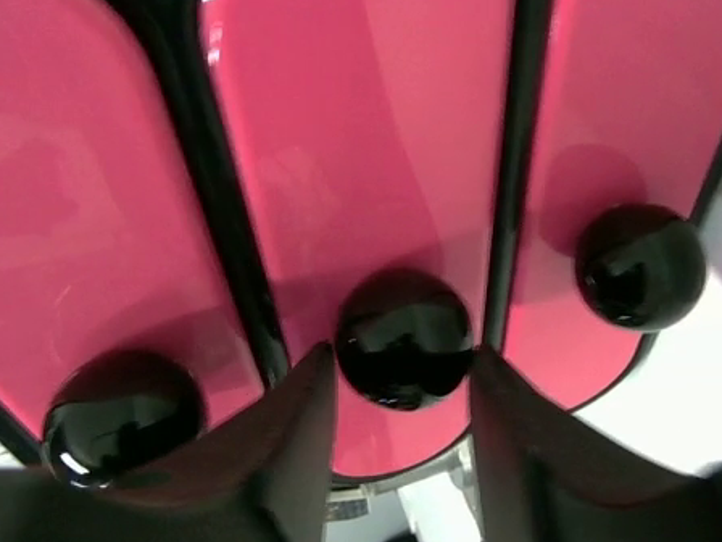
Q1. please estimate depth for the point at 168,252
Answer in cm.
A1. 11.6 centimeters

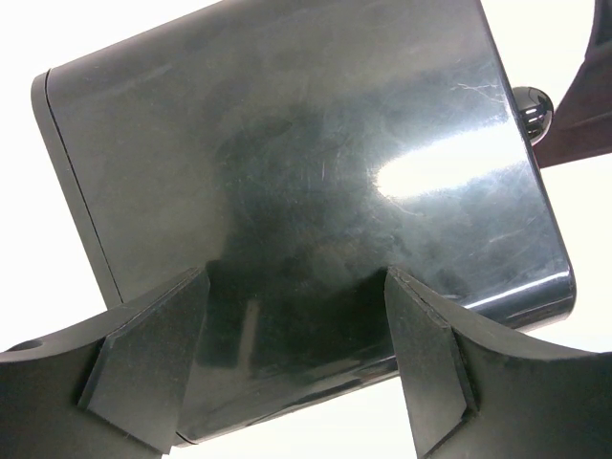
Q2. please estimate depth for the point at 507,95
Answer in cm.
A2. 15.2 centimeters

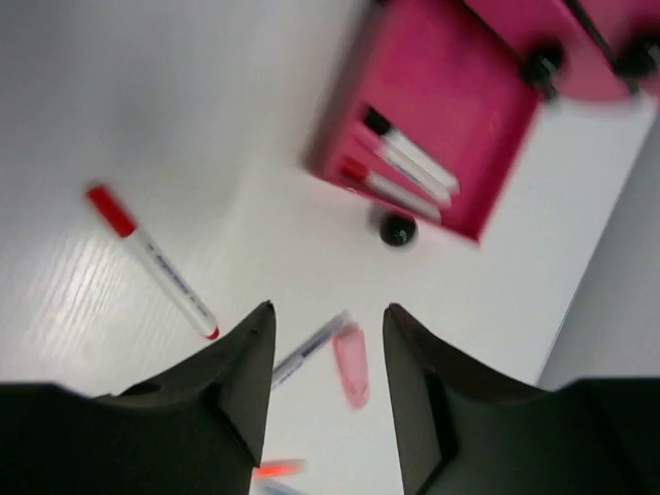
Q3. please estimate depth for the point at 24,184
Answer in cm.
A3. 20.2 centimeters

